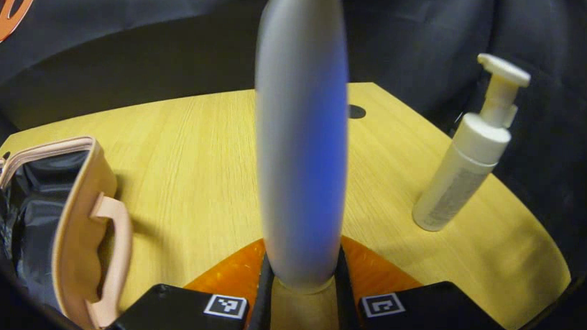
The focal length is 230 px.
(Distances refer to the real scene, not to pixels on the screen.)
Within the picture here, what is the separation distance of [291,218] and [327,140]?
34 millimetres

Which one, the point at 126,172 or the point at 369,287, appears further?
the point at 126,172

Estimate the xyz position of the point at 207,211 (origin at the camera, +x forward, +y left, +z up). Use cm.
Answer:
(21.1, 8.5, -5.4)

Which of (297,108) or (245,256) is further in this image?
(245,256)

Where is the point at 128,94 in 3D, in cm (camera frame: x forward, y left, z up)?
(33.3, 32.2, 14.0)

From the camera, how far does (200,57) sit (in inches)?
13.02

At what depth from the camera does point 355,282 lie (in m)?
0.086

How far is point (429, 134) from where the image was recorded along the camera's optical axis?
1.064 ft

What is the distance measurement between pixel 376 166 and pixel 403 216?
8.2cm

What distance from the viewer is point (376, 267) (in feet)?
0.317

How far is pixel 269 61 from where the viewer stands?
0.193ft

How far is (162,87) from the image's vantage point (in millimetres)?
349

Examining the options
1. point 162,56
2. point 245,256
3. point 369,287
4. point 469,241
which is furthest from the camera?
point 162,56

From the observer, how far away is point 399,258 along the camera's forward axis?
0.559 ft

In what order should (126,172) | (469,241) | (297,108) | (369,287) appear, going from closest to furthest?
1. (297,108)
2. (369,287)
3. (469,241)
4. (126,172)

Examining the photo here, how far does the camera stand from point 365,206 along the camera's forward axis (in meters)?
0.219

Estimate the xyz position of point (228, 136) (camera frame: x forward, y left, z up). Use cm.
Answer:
(30.9, 9.2, 4.3)

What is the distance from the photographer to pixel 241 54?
1.140ft

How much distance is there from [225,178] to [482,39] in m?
0.789

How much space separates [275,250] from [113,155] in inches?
12.36

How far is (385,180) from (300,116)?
21.5 centimetres

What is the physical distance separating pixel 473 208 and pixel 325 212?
0.244m

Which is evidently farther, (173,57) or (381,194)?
(173,57)
